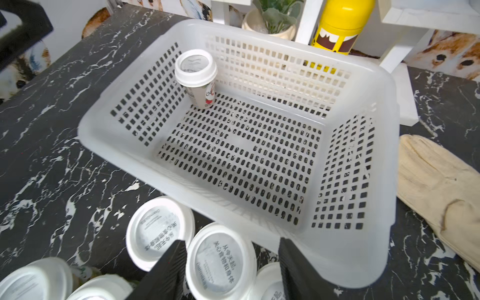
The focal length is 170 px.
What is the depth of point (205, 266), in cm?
16.4
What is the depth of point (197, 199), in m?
0.162
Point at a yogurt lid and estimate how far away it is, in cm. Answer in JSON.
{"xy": [162, 222], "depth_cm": 18.7}
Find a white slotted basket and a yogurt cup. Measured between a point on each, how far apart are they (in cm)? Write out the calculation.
White slotted basket: pixel (280, 161), depth ≈ 29.2 cm
Yogurt cup: pixel (195, 66), depth ≈ 28.7 cm
Offset across the image ≈ 21.1 cm
Depth offset = 29.2 − 28.7 = 0.5 cm
Total distance = √(offset across the image² + depth offset²) = √(21.1² + 0.5²) = 21.1 cm
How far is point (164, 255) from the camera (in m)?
0.077
